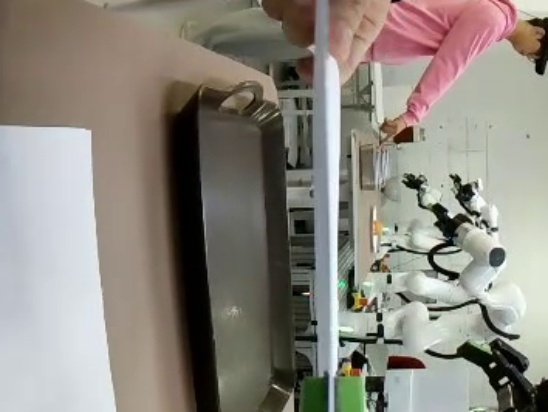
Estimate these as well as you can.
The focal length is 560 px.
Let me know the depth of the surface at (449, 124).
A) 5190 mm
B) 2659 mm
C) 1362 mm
A
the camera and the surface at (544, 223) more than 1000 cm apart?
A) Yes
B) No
B
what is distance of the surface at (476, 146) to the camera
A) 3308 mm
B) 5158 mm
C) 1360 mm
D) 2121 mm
B
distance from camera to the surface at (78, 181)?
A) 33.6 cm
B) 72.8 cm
A
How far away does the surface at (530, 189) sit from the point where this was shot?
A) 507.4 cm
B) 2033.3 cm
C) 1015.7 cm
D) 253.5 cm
A
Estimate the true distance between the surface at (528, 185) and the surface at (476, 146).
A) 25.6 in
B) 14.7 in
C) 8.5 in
A
